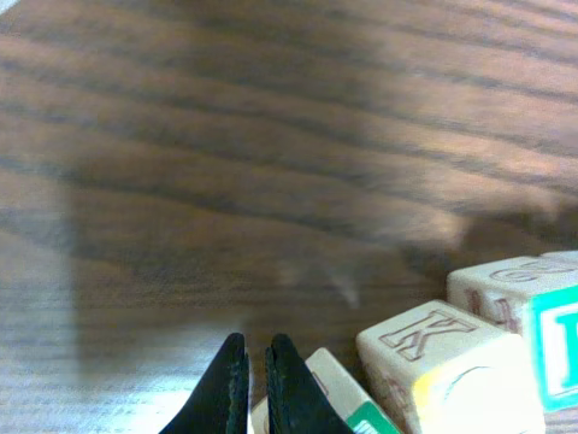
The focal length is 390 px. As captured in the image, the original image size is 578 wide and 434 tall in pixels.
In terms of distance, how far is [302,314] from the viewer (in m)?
0.115

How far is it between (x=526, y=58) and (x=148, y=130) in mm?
119

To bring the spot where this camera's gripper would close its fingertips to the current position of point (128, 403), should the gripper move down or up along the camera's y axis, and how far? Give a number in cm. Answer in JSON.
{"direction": "down", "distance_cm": 1.7}

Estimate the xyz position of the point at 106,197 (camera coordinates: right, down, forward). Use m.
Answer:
(-0.048, -0.005, 0.098)

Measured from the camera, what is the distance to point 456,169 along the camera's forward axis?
0.125 metres

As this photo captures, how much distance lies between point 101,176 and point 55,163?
12 mm

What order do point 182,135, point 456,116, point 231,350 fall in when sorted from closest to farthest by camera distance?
point 231,350 < point 182,135 < point 456,116

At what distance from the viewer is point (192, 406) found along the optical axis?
6.0 cm

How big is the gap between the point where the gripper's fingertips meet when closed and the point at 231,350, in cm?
1.5

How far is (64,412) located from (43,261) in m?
0.041

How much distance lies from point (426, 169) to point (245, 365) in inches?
3.13

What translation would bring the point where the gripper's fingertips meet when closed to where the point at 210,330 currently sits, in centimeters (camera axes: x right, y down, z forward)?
(-1.3, -0.2, 1.3)

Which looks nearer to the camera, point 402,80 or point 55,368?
point 55,368

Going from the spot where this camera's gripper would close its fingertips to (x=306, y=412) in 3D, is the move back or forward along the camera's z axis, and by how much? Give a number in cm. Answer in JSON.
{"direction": "back", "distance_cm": 3.5}

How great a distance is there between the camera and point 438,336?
0.106 meters

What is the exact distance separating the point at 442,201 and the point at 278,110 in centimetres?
5.8

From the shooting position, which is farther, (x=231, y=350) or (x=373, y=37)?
(x=373, y=37)

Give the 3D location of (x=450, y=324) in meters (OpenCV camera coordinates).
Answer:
(0.044, 0.029, 0.110)

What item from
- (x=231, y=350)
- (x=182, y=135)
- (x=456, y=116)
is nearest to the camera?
(x=231, y=350)

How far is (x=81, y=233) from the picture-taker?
3.82 inches

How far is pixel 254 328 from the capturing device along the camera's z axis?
0.364 feet

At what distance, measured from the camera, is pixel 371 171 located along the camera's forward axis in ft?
0.386

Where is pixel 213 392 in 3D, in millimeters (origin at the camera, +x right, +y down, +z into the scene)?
(-13, 29, 65)

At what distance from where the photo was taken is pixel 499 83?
127 millimetres

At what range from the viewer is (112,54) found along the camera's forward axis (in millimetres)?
97

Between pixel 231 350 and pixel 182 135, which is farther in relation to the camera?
pixel 182 135
